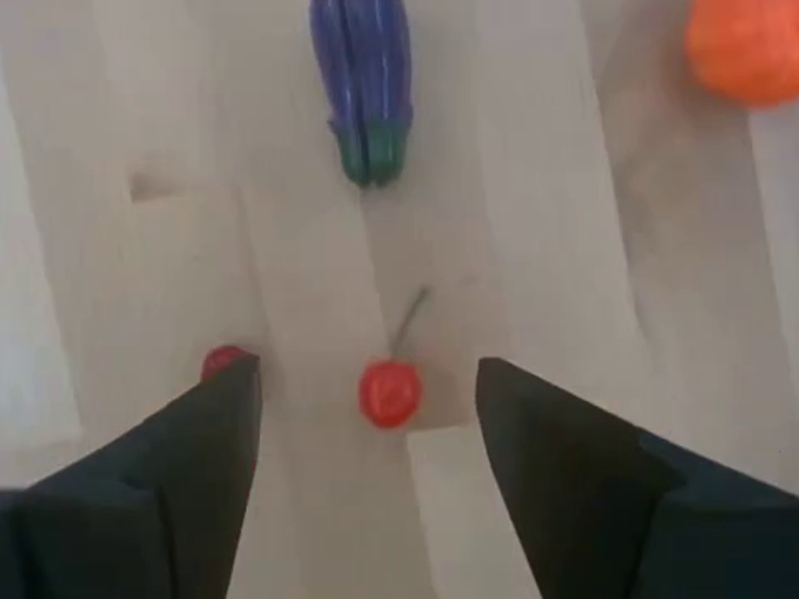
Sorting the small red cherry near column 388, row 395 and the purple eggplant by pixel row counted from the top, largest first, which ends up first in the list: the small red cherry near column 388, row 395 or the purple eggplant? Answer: The small red cherry
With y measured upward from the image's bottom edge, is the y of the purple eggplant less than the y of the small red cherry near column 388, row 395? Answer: No
